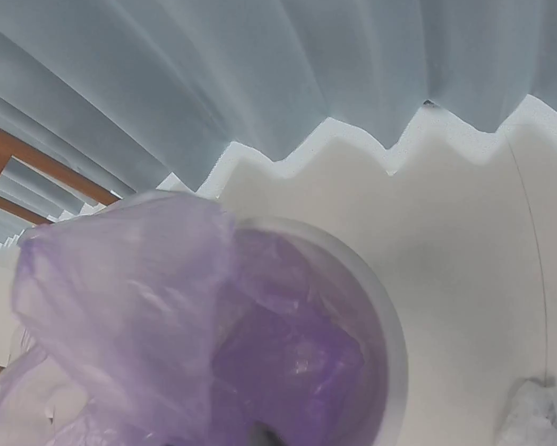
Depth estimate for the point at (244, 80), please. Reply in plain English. It's about 41.4 cm away.
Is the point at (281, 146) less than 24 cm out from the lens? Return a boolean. False
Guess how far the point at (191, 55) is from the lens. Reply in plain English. About 38.0 cm from the camera.
